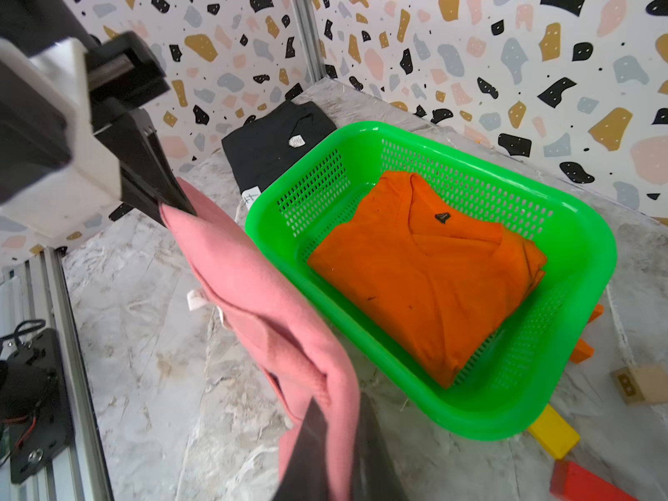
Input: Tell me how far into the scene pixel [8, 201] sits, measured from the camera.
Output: Close to 8.8cm.
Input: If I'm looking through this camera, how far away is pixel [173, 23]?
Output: Maybe 54.0cm.
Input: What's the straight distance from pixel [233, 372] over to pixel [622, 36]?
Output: Looks like 60.1cm.
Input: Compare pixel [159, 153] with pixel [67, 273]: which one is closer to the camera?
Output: pixel [159, 153]
